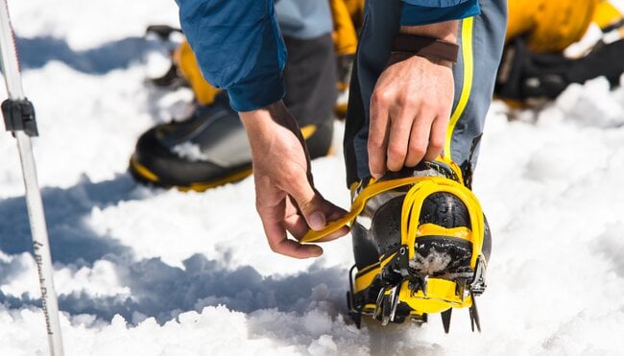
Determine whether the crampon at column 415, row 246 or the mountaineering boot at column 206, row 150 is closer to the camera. The crampon
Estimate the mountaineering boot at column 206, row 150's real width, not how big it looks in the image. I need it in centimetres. 11.9 centimetres
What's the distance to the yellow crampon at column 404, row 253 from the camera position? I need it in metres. 1.199 metres
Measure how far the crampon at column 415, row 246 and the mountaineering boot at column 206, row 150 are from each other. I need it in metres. 0.686 metres
